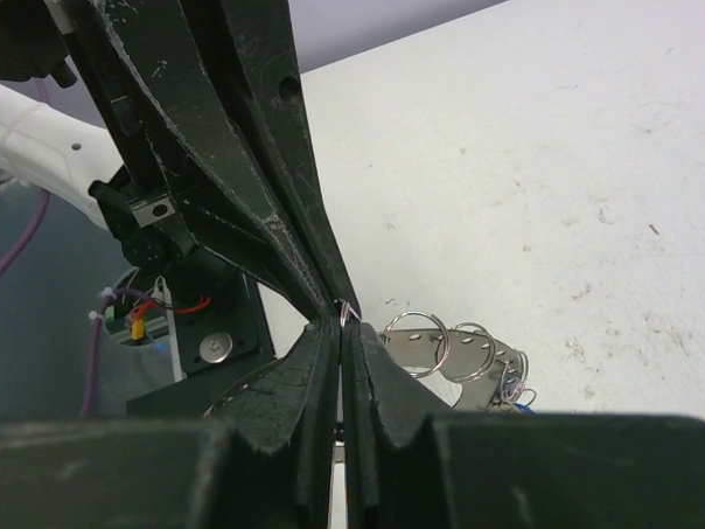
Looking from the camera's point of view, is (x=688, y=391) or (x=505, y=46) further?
(x=505, y=46)

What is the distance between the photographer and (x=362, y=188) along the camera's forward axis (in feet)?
1.733

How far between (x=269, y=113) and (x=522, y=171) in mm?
400

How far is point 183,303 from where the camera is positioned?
46.6cm

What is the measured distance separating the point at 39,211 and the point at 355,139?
14.67 inches

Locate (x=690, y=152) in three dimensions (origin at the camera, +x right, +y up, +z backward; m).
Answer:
(0.323, 0.107, -0.481)

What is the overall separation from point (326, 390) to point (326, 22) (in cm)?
64.0

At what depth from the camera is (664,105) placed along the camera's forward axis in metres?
0.521

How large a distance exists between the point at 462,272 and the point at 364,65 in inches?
13.28

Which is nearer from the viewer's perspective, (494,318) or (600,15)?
(494,318)

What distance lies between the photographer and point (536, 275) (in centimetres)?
43.5

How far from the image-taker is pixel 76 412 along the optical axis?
1.428ft

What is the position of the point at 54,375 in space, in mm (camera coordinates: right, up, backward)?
(-275, -102, -461)

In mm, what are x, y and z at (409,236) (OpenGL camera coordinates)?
(54, 26, -483)

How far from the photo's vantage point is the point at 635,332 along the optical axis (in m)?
0.392

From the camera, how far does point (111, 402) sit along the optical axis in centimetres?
43.5

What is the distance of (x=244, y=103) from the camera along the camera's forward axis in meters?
0.158

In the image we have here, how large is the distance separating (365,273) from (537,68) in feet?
1.101

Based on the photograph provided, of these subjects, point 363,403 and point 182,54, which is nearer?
point 363,403

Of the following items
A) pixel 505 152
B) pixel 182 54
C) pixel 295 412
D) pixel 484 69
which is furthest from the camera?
pixel 484 69

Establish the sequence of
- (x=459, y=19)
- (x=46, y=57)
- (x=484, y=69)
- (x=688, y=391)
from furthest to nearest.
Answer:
(x=459, y=19), (x=484, y=69), (x=688, y=391), (x=46, y=57)

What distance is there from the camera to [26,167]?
0.387 m

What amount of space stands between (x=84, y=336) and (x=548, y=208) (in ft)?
1.494
